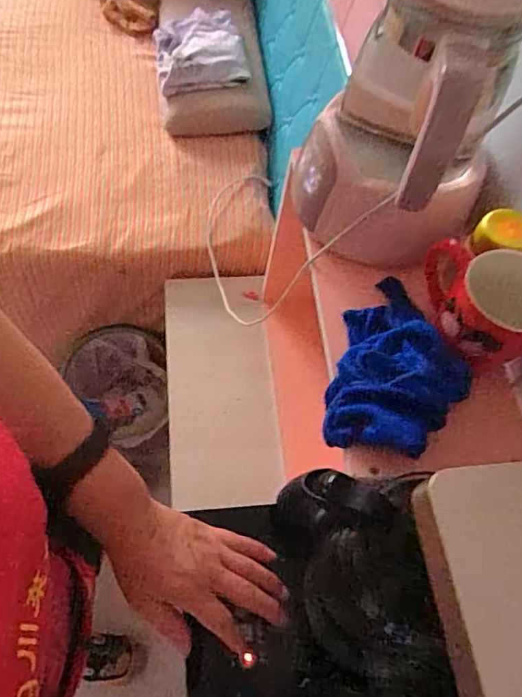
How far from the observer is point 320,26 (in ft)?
2.843

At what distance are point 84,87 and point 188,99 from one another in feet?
0.892

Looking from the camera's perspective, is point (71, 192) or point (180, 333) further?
point (71, 192)

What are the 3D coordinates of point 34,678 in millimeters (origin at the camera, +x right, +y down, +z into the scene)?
(-125, 181, 269)

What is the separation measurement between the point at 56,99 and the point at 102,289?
1.479ft

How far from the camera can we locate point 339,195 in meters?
0.526

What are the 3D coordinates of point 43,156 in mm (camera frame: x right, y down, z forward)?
(-434, -374, 1019)

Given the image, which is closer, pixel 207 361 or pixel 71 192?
pixel 207 361

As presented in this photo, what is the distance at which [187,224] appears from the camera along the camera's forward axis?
0.949m

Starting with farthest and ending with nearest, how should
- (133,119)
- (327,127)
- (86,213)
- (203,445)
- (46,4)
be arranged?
(46,4) → (133,119) → (86,213) → (203,445) → (327,127)

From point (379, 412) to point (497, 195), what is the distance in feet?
0.863

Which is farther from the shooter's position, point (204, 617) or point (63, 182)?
point (63, 182)

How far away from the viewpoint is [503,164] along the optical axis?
53.3cm

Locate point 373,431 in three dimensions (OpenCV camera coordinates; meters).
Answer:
(0.093, 0.073, 0.460)

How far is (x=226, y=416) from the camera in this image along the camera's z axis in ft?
2.740

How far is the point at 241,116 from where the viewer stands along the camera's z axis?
102.5cm

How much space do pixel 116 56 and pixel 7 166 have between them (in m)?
0.391

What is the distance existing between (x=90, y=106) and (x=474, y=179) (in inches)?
34.00

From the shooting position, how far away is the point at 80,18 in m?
1.283

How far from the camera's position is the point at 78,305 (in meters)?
1.016

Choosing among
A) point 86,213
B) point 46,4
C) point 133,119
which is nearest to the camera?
point 86,213

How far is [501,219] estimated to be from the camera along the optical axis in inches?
19.41

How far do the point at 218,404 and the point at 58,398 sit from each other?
46.6 centimetres
